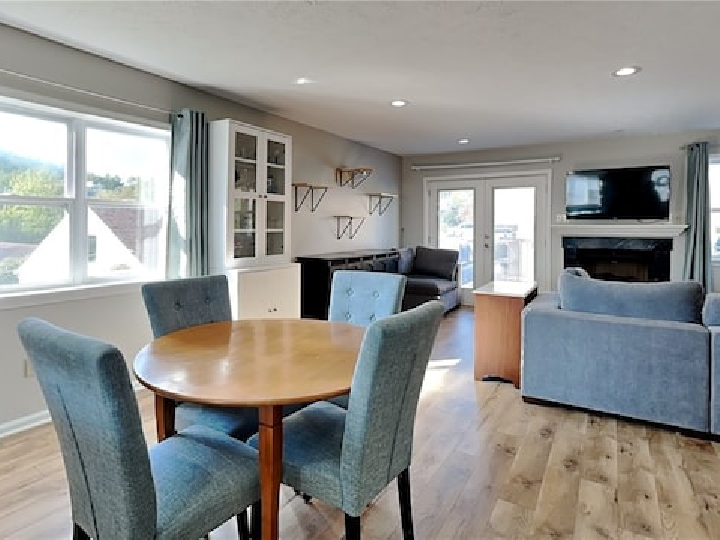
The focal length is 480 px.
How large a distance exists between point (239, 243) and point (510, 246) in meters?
4.33

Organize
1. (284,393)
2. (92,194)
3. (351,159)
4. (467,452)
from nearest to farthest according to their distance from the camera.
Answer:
(284,393) < (467,452) < (92,194) < (351,159)

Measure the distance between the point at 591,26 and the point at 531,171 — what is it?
4.09m

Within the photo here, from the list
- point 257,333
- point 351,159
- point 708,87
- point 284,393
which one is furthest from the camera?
point 351,159

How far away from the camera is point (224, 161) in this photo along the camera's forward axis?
143 inches

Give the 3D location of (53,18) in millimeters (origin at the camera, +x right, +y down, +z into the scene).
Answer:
(-1599, -1308, 2458)

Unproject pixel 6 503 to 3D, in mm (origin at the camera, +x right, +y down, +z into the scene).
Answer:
(-1520, 1004, 2022)

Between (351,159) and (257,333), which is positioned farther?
(351,159)

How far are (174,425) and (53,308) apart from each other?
153 cm

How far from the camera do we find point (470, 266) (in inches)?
283

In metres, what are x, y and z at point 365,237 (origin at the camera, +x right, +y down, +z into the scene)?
(0.07, -0.44, 6.60)

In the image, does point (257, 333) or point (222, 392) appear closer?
point (222, 392)

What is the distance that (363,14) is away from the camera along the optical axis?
2.45 m

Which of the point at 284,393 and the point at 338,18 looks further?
the point at 338,18

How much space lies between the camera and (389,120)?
494 centimetres

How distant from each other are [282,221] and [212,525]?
10.6 ft

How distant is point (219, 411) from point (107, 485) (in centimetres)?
75

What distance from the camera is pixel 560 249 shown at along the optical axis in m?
6.48

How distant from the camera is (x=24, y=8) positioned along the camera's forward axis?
2.34 metres

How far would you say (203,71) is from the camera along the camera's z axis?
3312mm

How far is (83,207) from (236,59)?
4.55ft

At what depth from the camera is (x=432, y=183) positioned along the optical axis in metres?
7.34

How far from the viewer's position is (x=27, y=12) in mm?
2388
